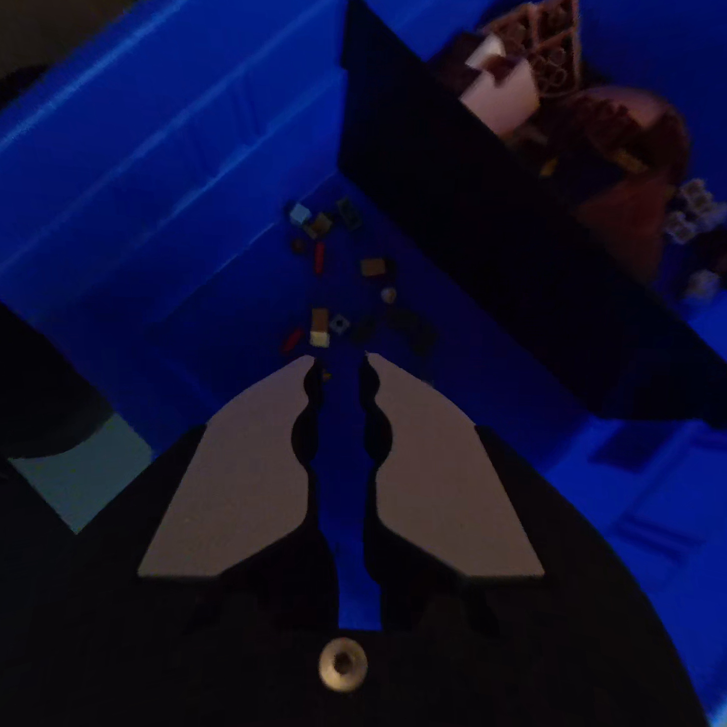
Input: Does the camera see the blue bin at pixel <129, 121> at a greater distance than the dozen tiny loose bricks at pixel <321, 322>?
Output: no
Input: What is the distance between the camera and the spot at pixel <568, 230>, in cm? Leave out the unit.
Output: 13.8
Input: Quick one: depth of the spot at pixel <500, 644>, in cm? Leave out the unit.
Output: 5.0
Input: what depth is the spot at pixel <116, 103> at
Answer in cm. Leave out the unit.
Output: 10.3
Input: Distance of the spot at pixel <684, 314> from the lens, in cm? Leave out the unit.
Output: 21.9
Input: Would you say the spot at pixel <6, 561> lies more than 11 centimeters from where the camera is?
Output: yes
